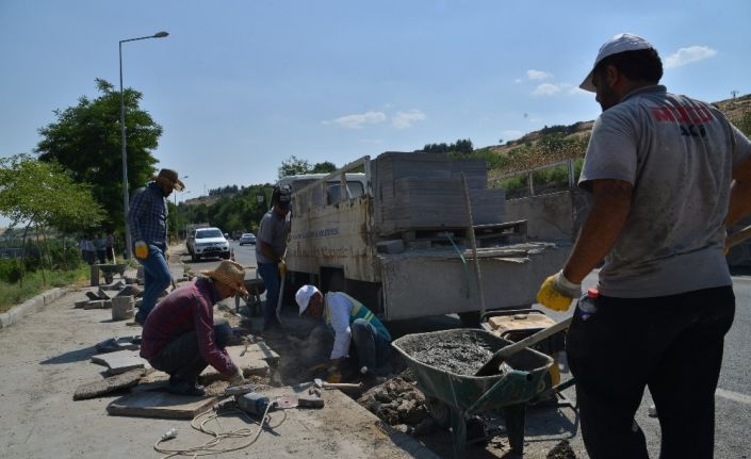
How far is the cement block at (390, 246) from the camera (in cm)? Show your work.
Opposite edges: (376, 248), (404, 246)
Actual size ≈ 27.3 cm
Size in pixels = √((404 - 376)² + (248 - 246)²) = 28 px
Focal length ≈ 560 px
Depth = focal length × actual size / size in pixels = 560 × 27.3 / 28 = 546.0 cm
